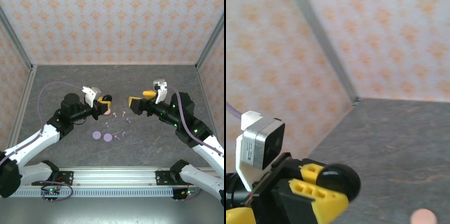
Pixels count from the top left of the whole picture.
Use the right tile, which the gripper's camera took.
**Question:** How far in front of the end effector tip, along its axis, is the pink case at <423, 221>?
A) 0.514 m B) 0.239 m
**Answer:** B

**Question:** For the fingers to point straight at the pink case at <423, 221>, how much horizontal and vertical travel is needed?
A) left 0.130 m and up 0.264 m B) right 0.130 m and up 0.264 m C) right 0.130 m and down 0.264 m D) left 0.130 m and down 0.264 m
**Answer:** C

